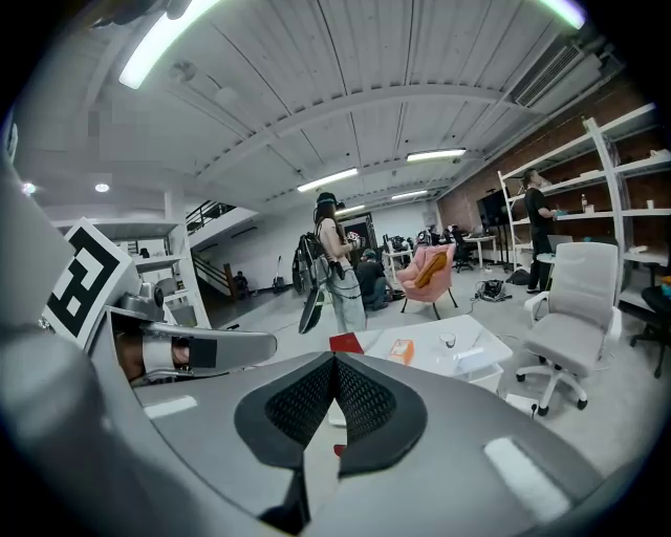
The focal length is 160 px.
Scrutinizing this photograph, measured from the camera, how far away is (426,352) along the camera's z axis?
0.708 meters

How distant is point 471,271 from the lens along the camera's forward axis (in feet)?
10.236

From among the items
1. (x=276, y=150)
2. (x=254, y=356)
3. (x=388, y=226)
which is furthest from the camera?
(x=388, y=226)

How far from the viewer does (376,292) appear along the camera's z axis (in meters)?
2.395

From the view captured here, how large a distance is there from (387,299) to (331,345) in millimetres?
1971

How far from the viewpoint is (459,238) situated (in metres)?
3.557

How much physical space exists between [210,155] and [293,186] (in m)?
2.007

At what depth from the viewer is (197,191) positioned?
2.020 metres

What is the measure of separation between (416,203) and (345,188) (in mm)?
2890

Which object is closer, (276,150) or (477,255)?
(276,150)

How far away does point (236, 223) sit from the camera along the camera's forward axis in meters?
4.194

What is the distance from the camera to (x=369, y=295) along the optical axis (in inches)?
92.12

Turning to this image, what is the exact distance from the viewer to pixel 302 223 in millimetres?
4698

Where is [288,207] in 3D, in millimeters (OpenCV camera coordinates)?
(-1432, -2034, 4587)

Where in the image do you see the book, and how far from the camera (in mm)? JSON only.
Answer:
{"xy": [345, 343], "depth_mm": 908}

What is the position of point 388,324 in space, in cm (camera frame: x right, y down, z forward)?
(68.3, 66.4, 192.8)

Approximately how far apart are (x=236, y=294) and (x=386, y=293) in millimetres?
4456
